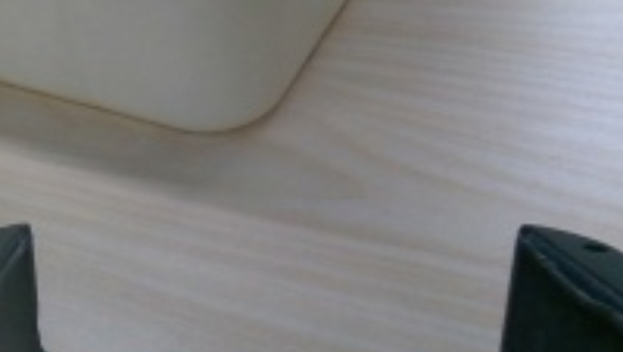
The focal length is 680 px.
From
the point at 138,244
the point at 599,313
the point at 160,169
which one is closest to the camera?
the point at 599,313

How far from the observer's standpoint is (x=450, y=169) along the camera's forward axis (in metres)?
0.203

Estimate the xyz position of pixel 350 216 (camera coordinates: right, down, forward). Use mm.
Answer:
(10, 11, 189)

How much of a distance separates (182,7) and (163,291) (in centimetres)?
7.3

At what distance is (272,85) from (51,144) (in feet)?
0.239

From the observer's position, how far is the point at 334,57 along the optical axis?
0.242m

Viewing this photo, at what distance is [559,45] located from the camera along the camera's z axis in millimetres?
249

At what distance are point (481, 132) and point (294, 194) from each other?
6.2cm

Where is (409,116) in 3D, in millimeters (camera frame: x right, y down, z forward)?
(30, -18, 221)

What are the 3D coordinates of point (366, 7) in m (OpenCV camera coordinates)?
(0.019, -0.063, 0.266)

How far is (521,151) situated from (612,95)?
0.137 ft

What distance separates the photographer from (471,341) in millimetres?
162

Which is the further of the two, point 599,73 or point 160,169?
point 599,73

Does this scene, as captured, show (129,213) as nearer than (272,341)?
No

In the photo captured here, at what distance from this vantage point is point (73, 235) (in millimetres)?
181

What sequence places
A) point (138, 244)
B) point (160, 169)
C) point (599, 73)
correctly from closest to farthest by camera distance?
point (138, 244), point (160, 169), point (599, 73)

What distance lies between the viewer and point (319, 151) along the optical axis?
0.208 m

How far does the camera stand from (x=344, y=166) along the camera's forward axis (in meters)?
0.203

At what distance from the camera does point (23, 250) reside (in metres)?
0.087

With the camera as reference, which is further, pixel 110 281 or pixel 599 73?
pixel 599 73

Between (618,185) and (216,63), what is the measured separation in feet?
0.379

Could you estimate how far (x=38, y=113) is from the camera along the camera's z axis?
0.218 meters

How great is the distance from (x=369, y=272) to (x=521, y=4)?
0.141 m
